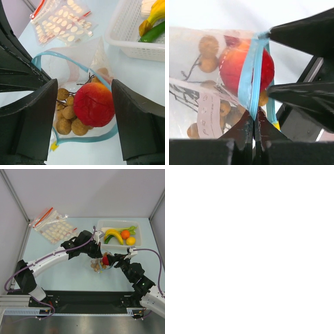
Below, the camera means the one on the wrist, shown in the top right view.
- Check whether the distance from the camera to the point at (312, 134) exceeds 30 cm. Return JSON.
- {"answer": true}
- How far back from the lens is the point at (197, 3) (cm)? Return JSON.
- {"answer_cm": 34.0}
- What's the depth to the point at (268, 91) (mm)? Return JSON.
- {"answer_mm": 150}
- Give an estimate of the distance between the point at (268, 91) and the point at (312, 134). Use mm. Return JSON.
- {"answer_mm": 362}
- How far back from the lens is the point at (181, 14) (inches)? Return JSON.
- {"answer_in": 12.8}
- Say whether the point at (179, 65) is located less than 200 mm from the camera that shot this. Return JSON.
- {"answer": false}
